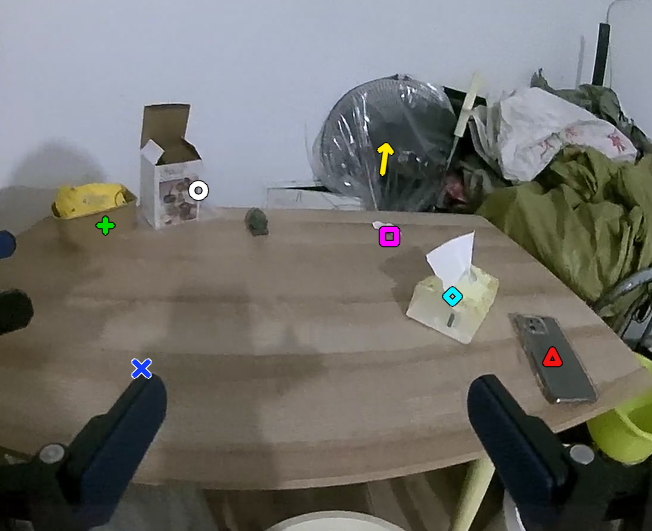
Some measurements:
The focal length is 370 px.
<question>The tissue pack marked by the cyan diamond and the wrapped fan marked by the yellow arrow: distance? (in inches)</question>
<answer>23.0</answer>
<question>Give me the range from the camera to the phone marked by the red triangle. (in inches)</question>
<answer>15.3</answer>
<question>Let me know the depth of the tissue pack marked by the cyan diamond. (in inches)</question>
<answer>16.5</answer>
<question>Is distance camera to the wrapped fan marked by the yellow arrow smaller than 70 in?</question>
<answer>Yes.</answer>
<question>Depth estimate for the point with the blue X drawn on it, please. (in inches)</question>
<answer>13.1</answer>
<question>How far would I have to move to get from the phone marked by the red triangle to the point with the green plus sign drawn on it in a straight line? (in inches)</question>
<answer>28.2</answer>
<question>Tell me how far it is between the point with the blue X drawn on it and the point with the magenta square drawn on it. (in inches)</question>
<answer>19.9</answer>
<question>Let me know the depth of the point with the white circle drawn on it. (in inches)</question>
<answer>25.0</answer>
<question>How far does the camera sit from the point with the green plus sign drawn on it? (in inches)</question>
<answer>21.7</answer>
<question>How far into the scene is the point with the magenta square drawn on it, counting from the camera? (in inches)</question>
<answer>27.3</answer>
